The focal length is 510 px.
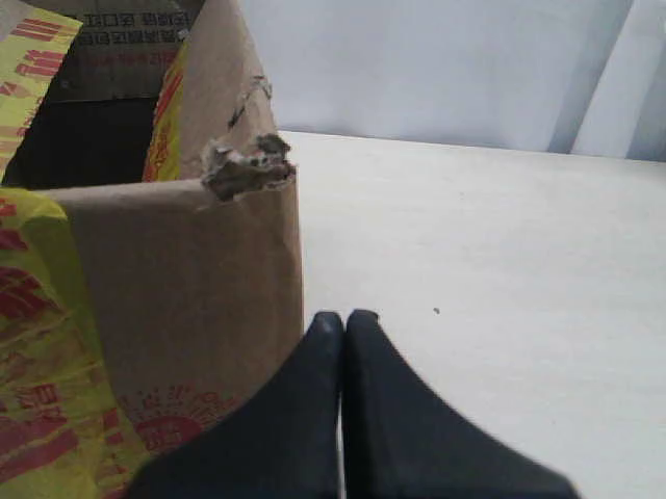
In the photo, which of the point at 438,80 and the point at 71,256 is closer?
the point at 71,256

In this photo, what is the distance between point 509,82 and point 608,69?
11.6cm

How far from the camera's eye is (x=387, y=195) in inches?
21.84

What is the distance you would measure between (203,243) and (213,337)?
0.033 metres

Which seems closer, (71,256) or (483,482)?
(483,482)

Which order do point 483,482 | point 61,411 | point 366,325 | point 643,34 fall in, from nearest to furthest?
point 483,482 < point 366,325 < point 61,411 < point 643,34

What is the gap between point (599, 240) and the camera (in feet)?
1.688

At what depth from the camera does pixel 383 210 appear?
53.0 cm

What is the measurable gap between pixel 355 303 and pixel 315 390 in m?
0.331

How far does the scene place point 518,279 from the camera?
0.452 meters

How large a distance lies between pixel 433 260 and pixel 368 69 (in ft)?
0.960

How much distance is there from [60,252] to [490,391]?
297 millimetres

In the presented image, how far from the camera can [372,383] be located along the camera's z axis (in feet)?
0.271

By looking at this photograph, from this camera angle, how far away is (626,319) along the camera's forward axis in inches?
16.51

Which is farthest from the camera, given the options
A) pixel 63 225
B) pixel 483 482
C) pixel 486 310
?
pixel 486 310

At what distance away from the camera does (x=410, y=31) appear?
61.6 cm

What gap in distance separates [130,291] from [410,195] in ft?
1.463

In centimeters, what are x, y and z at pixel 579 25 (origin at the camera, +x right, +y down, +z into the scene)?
(29.0, -24.0, 60.8)

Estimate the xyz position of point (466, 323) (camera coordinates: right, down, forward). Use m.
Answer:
(0.105, 0.073, 0.399)

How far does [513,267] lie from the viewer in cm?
46.5

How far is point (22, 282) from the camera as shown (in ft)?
0.426

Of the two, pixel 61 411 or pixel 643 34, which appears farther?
pixel 643 34

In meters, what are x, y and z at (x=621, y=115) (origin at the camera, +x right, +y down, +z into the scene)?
(0.367, -0.144, 0.657)
